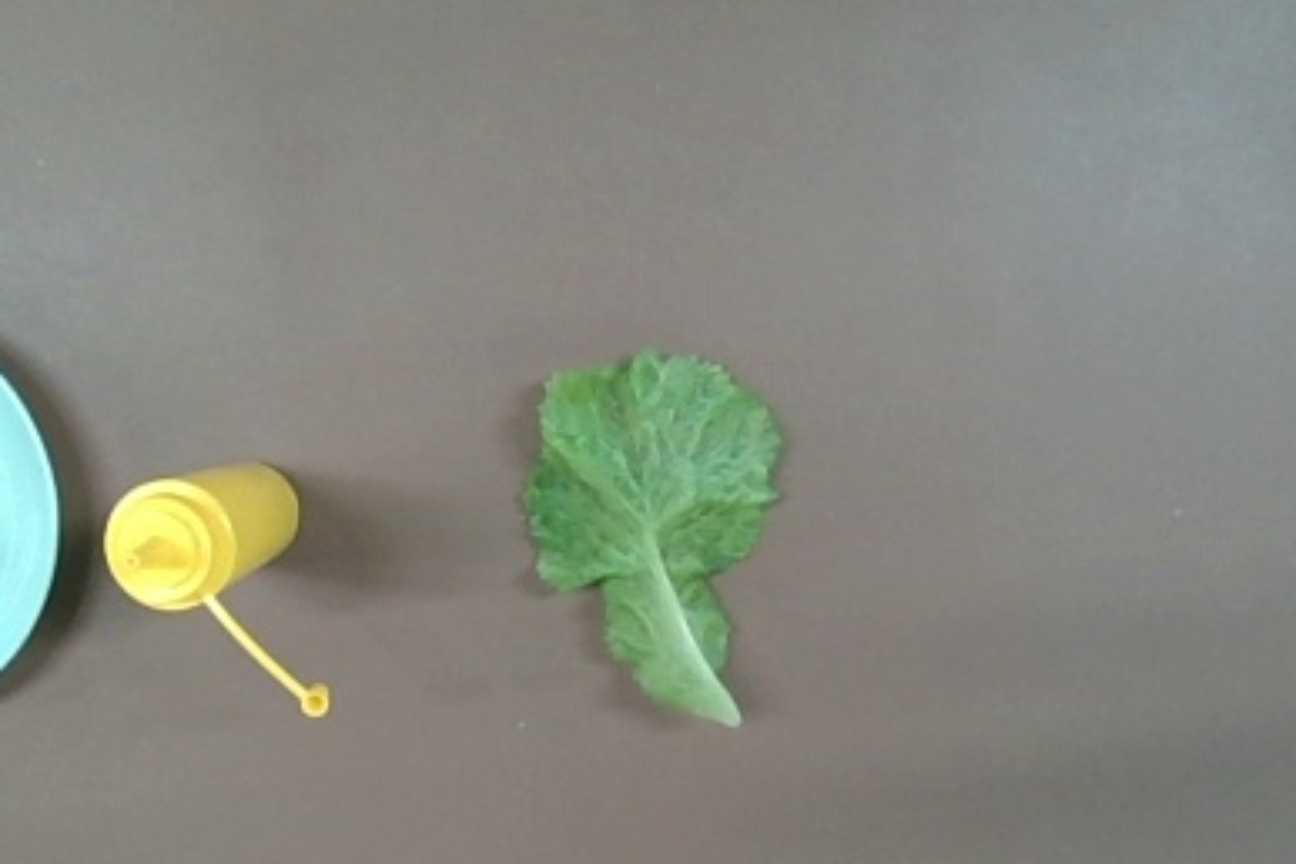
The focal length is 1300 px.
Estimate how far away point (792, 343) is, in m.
0.59
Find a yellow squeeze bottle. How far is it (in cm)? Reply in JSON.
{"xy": [195, 534], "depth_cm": 45.6}
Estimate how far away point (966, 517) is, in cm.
60.4
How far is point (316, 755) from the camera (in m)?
0.63
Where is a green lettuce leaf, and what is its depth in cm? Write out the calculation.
Position in the image: (651, 490)
Edge pixels: (623, 660), (674, 356)
Span in the image = √((674 - 623)² + (660 - 356)²) = 308 px
Actual span ≈ 14.0 cm
Depth = focal length · actual span / span in the image = 1300 · 14.0 / 308 = 59.1 cm
